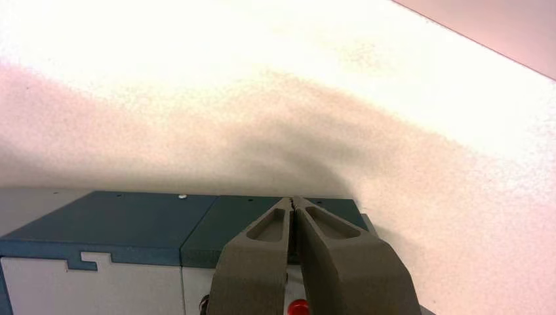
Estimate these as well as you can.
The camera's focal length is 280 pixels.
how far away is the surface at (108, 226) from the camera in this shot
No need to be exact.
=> approximately 6 inches
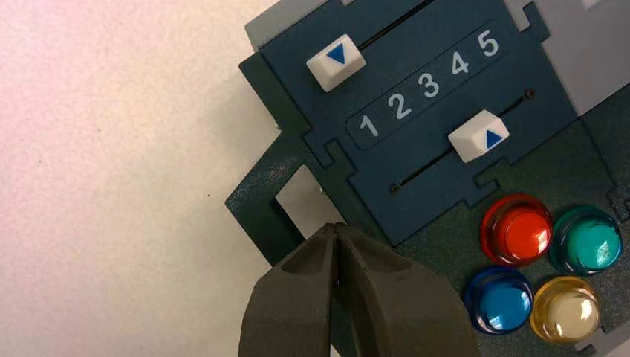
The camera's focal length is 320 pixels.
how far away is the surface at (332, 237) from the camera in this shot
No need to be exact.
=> approximately 5 inches
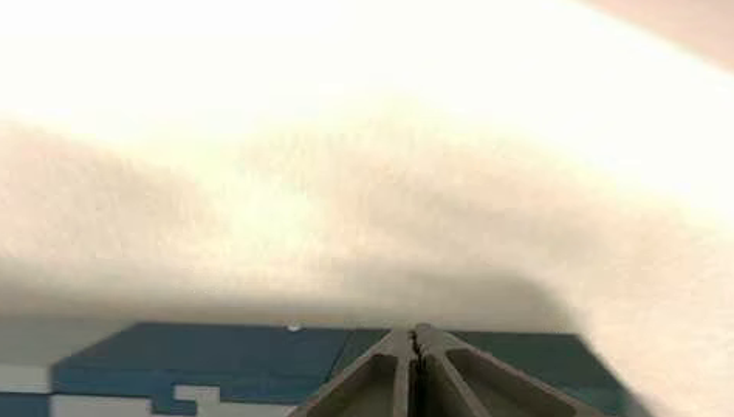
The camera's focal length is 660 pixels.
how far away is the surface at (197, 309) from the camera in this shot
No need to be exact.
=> approximately 12 inches
